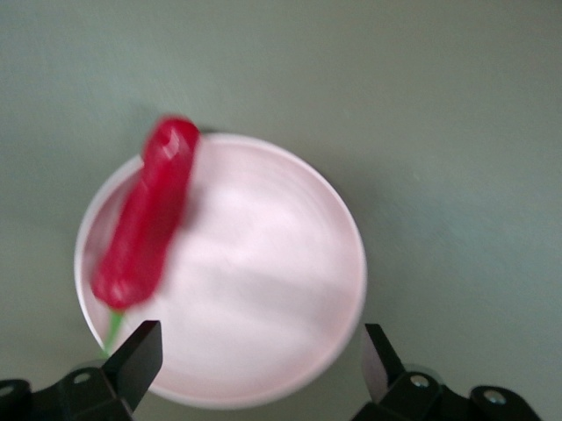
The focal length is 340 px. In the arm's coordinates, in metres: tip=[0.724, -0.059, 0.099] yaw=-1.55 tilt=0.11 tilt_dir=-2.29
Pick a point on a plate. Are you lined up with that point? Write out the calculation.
Plate: pixel (263, 281)
Going straight down, the gripper lands at: (259, 276)
Error right in the image ≈ 0.003 m
Error up in the image ≈ -0.003 m
Image right, in the arm's axes = (cos(yaw), sin(yaw)) = (cos(-1.55), sin(-1.55)) = (0.021, -1.000)
Image up, in the arm's axes = (-sin(yaw), cos(yaw)) = (1.000, 0.021)
Move = error right × image right + error up × image up = 0.003 × (0.021, -1.000) + (-0.003) × (1.000, 0.021) = (-0.003, -0.003) m
Target = tip + move = (0.724, -0.059) + (-0.003, -0.003) = (0.721, -0.062) m
Distance to move = √((-0.003)² + (-0.003)²) = 0.004 m
Lined up (within 0.02 m)? 0.004 < 0.02, so yes
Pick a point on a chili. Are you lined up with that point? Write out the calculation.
Chili: pixel (149, 224)
Going straight down, the gripper lands at: (259, 276)
Error right in the image ≈ -0.064 m
Error up in the image ≈ 0.051 m
Image right, in the arm's axes = (cos(yaw), sin(yaw)) = (cos(-1.55), sin(-1.55)) = (0.021, -1.000)
Image up, in the arm's axes = (-sin(yaw), cos(yaw)) = (1.000, 0.021)
Move = error right × image right + error up × image up = -0.064 × (0.021, -1.000) + 0.051 × (1.000, 0.021) = (0.050, 0.065) m
Target = tip + move = (0.724, -0.059) + (0.050, 0.065) = (0.774, 0.006) m
Distance to move = √(0.050² + 0.065²) = 0.082 m
Lined up (within 0.02 m)? 0.082 ≥ 0.02, so no
